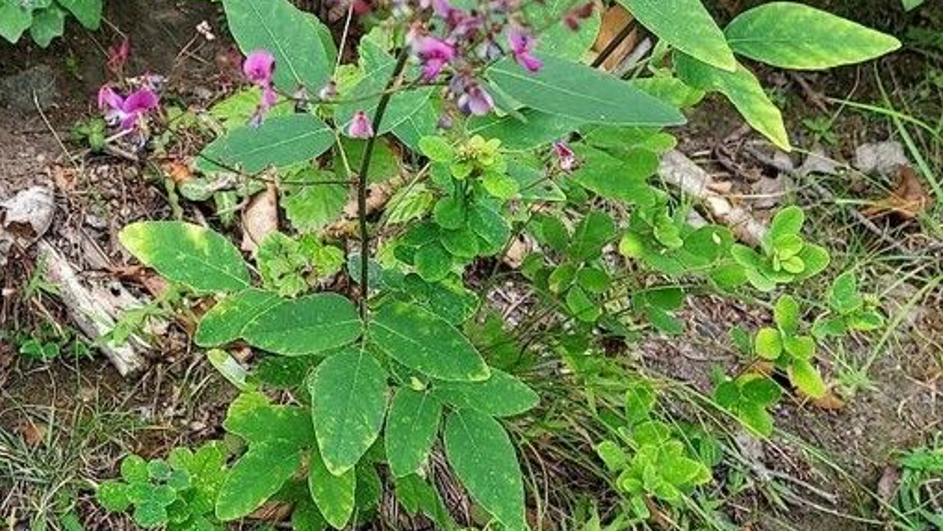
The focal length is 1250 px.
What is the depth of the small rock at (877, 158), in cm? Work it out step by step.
Opposite edges: (852, 166), (908, 160)
True span ≈ 4.1 cm
Span in pixels = √((908 − 852)² + (166 − 160)²) = 56 px
Distance = focal length × true span ÷ span in pixels = 1250 × 4.1 ÷ 56 = 91.5 cm
